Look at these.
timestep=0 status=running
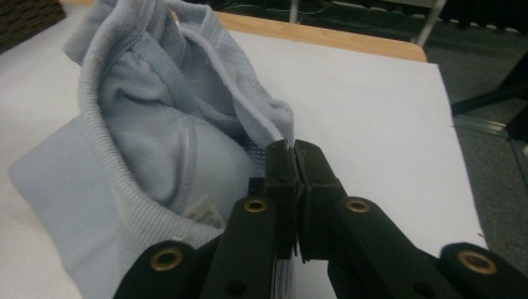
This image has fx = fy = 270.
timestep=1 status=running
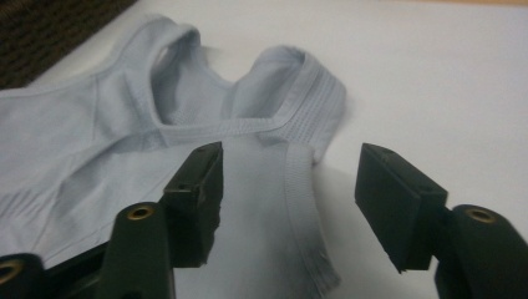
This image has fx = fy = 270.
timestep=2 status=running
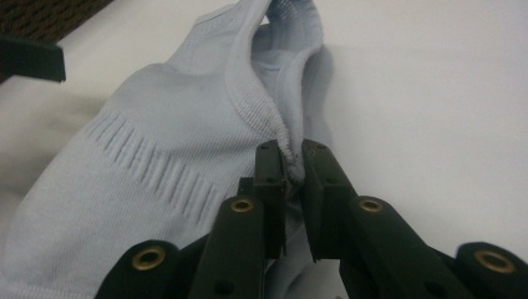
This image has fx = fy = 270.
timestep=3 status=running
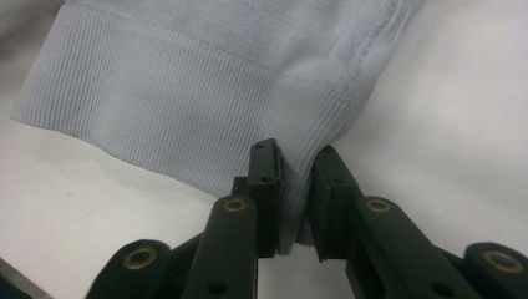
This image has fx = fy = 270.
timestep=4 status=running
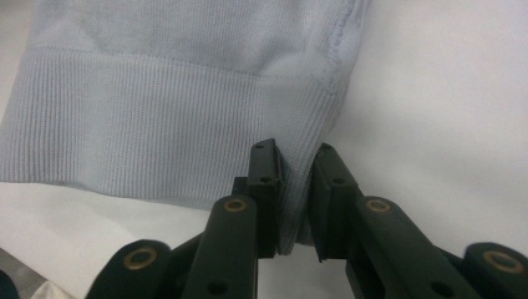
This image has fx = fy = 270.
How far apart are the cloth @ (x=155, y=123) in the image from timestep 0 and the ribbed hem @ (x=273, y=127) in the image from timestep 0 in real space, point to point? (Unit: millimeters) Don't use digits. sixty-six millimetres
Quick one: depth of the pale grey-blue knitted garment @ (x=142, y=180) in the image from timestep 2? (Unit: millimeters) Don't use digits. one hundred twenty-nine millimetres
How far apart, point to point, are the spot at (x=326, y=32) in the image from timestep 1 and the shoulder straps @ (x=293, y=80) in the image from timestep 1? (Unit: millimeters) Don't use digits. one hundred twenty-three millimetres
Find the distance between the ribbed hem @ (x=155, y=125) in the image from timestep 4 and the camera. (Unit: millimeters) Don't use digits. one hundred nineteen millimetres
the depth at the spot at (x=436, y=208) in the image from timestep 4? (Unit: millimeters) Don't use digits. one hundred sixteen millimetres
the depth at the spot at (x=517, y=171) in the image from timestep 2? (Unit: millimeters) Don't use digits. one hundred seventy-three millimetres
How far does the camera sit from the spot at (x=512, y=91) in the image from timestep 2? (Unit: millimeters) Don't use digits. two hundred ten millimetres
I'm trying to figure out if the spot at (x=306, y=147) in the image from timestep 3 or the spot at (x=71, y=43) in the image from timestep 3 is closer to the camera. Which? the spot at (x=306, y=147) in the image from timestep 3
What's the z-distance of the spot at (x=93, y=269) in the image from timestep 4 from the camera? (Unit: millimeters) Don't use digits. one hundred twenty-nine millimetres
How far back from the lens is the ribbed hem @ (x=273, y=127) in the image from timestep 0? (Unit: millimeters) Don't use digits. one hundred fifty millimetres
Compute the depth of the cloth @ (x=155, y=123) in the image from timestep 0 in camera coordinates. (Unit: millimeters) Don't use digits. one hundred fifty-three millimetres
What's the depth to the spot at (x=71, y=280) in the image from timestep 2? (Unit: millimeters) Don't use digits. one hundred six millimetres
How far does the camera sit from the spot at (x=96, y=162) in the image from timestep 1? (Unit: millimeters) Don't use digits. two hundred twenty-one millimetres
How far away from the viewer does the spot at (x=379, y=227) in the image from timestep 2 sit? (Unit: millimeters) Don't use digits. sixty-three millimetres
